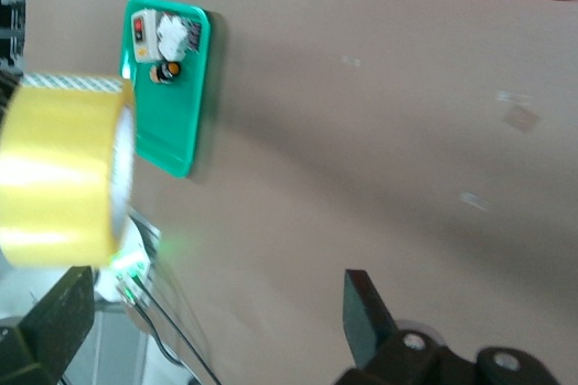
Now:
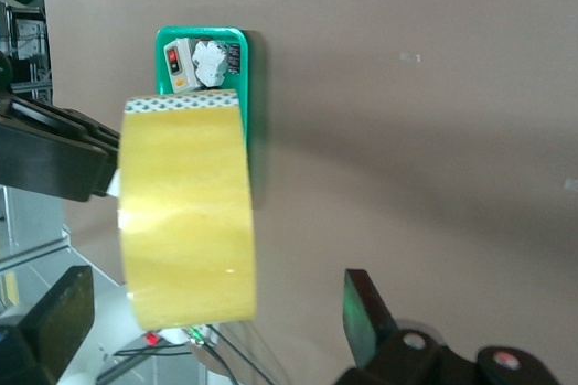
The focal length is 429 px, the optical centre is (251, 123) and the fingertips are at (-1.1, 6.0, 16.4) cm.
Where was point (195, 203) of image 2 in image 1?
[62, 169]
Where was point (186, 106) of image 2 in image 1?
[76, 88]
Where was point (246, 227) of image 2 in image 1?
[101, 194]
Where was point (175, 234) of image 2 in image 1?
[42, 192]
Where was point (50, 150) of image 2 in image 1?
out of view
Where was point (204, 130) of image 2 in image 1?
[83, 110]
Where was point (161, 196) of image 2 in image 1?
[34, 159]
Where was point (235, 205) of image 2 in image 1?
[95, 175]
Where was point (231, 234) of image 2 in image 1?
[88, 198]
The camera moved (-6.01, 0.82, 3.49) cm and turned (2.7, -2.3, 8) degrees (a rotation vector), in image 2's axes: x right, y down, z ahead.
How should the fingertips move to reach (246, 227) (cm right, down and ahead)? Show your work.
Match in image 1: (101, 194)
Lens distortion: small
Without the rotation = (101, 194) rotated by (-2.7, 2.3, -8) degrees = (131, 233)
Shift in x = 131 - 246 = -115 px
Pixels from centre = 131 - 251 = -120 px
Depth = (focal length * move right - pixels from centre * move ahead) / shift = (429 * (-6.01) - (-120) * 3.49) / (-115) = (-2578.29 - (-418.8)) / (-115) = -2159.49 / (-115) = 18.8 cm
Right of the camera = (x - centre x) * depth / focal length = (246 - 251) * 18.8 / 429 = -0.2 cm
Down from the camera = (y - centre y) * depth / focal length = (227 - 123) * 18.8 / 429 = 4.6 cm
Offset = (right, down, depth) - fingertips = (-0.2, 4.6, 18.8) - (-1.1, 6.0, 16.4) = (0.9, -1.4, 2.4) cm
Between the fingers? no
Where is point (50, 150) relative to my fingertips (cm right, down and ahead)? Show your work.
Match in image 1: out of view, so can't triangulate
Estimated depth ~ 21.3 cm
Right of the camera = (x - centre x) * depth / focal length = (50 - 251) * 21.3 / 429 = -10.0 cm
Down from the camera = (y - centre y) * depth / focal length = (150 - 123) * 21.3 / 429 = 1.3 cm
Offset = (right, down, depth) - fingertips = (-10.0, 1.3, 21.3) - (-1.1, 6.0, 16.4) = (-8.9, -4.7, 4.9) cm
Between the fingers? no
